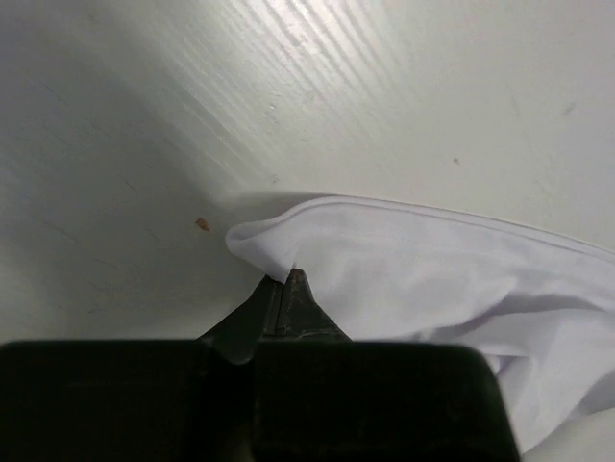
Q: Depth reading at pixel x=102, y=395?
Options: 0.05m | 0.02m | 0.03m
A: 0.03m
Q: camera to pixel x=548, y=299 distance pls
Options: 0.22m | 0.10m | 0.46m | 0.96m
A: 0.22m
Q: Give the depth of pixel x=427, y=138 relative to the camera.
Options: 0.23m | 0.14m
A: 0.14m
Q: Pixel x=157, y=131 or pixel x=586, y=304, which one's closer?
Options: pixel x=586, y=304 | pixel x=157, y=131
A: pixel x=157, y=131
